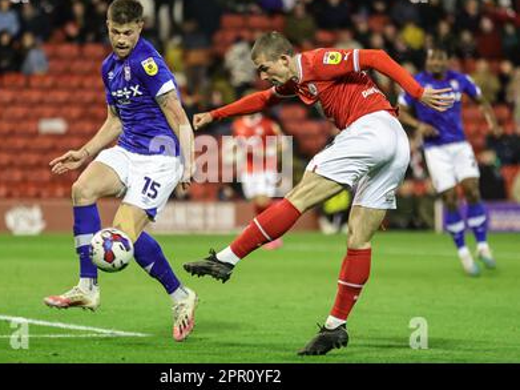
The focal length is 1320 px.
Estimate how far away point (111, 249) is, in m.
8.641
